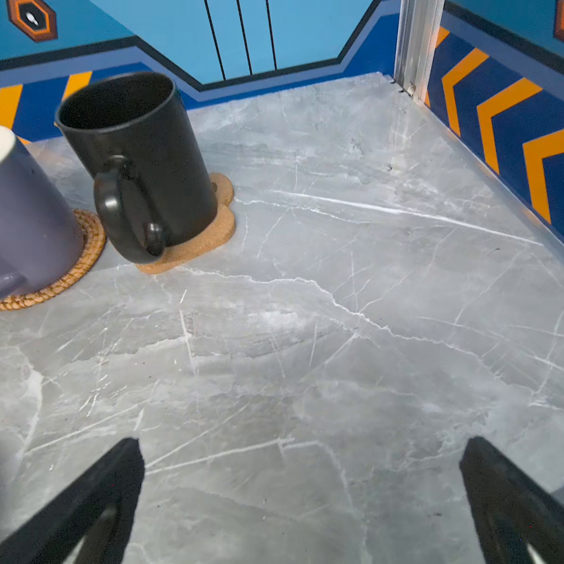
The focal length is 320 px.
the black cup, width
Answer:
76 mm
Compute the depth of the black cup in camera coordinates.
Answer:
196 mm
